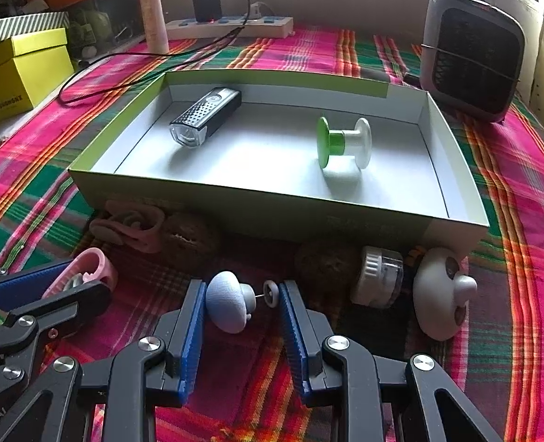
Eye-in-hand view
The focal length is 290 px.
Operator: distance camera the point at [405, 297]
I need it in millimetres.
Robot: I'd say 118 millimetres.
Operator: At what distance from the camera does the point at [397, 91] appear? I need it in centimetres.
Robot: It's about 20.8 centimetres away.
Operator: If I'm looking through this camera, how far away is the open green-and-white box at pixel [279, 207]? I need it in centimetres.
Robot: That's 13.2 centimetres.
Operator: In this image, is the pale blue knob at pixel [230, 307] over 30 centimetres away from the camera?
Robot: no
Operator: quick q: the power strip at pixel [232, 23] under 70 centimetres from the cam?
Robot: yes
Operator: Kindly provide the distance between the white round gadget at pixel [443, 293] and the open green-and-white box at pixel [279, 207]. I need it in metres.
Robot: Around 0.086 metres, point to point.
